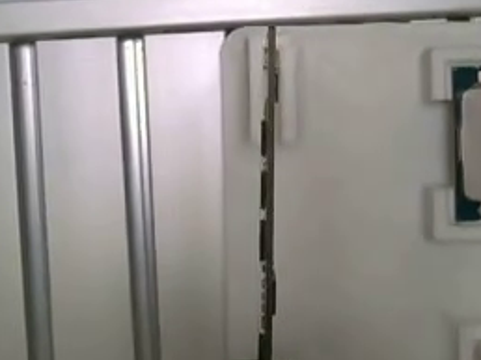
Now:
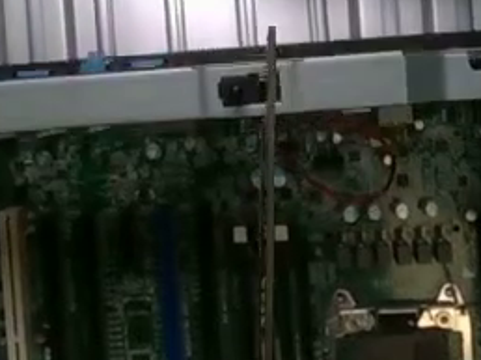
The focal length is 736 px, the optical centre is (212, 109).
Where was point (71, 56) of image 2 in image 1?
out of view
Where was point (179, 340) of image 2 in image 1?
out of view
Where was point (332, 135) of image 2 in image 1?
out of view
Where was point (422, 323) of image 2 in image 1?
out of view
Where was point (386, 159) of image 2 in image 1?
out of view
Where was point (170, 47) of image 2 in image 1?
out of view
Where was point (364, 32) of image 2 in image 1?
out of view
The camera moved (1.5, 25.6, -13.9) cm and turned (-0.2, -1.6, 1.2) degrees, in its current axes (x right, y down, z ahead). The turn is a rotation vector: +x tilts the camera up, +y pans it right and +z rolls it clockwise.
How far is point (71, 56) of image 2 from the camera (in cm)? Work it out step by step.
Same point in image 1: out of view, so can't triangulate
Estimated depth ≈ 40.9 cm
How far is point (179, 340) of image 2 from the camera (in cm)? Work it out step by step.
Same point in image 1: out of view, so can't triangulate
Estimated depth ≈ 38.8 cm
